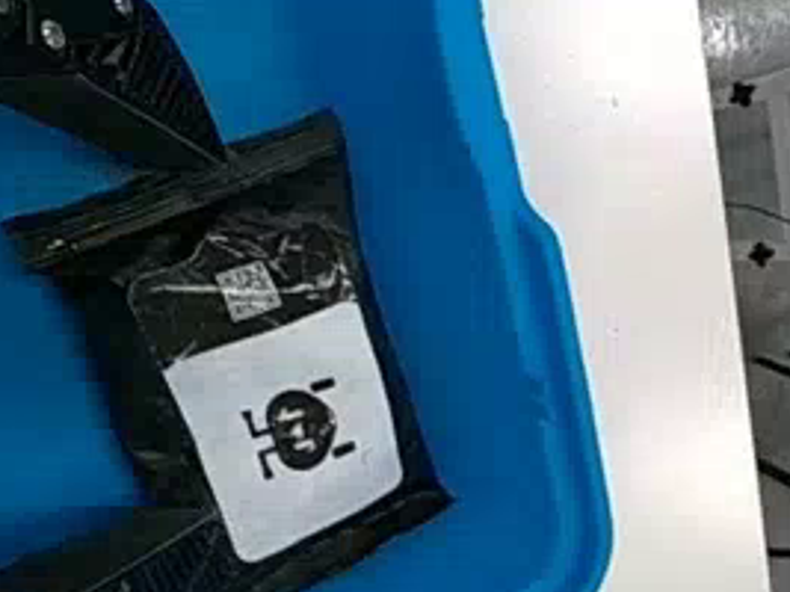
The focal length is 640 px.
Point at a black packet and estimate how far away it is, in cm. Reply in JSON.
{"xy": [202, 261], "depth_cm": 17.1}
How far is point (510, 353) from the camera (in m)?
0.19
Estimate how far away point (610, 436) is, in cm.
31.4
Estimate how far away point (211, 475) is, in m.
0.18
